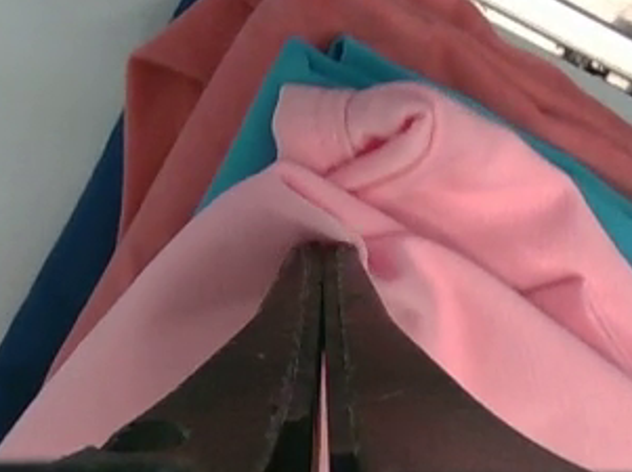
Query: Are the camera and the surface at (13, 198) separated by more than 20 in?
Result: No.
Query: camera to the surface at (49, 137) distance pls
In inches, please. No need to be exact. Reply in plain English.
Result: The surface at (49, 137) sits 10 in from the camera.
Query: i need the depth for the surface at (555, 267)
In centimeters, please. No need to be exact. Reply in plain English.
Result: Along the camera's viewing axis, the surface at (555, 267) is 18 cm out.
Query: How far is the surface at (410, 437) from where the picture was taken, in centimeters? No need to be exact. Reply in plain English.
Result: The surface at (410, 437) lies at roughly 7 cm from the camera.
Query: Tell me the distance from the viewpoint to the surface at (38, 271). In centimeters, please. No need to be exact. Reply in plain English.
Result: From the lens, the surface at (38, 271) is about 26 cm away.
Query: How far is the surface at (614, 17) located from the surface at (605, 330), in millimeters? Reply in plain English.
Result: A straight line from the surface at (614, 17) to the surface at (605, 330) would be 116 mm long.
